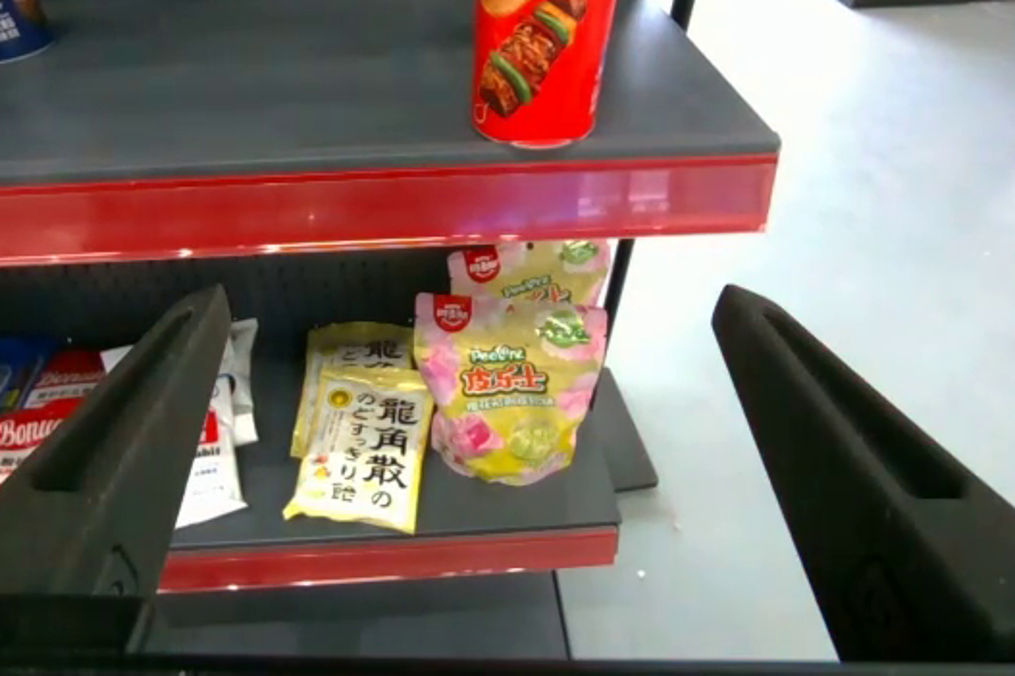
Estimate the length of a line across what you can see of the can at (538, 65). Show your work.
Real span ~ 6.0 cm
Endpoints: (474, 65), (601, 65)
Apparent span = 601 - 474 = 127 px
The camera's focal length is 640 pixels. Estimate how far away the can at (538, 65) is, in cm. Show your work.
Depth = focal length * real span / apparent span = 640 * 6.0 / 127 = 30.2 cm
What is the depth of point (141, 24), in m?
0.477
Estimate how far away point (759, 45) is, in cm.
273.8
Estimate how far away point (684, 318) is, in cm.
162.0
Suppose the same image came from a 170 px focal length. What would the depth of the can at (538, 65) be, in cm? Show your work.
Depth = focal length * real span / apparent span = 170 * 6.0 / 127 = 8.0 cm
